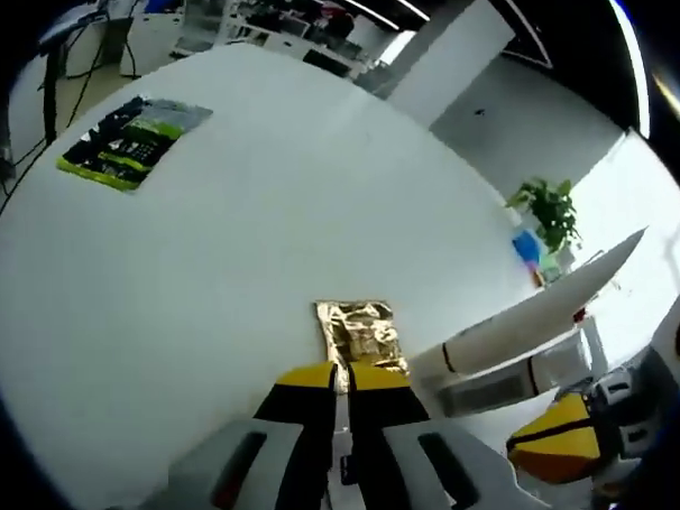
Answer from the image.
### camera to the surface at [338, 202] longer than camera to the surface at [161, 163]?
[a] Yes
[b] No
a

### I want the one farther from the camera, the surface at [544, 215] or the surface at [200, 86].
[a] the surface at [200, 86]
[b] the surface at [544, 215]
b

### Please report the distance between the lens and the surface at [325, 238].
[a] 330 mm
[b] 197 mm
b

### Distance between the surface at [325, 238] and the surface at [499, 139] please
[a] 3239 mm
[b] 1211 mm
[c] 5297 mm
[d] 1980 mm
a

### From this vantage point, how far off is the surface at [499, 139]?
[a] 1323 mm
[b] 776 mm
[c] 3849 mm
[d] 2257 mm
d

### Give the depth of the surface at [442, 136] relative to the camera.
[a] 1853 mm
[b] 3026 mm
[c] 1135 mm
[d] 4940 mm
b

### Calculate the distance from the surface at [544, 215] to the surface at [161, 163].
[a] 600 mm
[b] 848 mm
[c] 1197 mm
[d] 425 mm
c

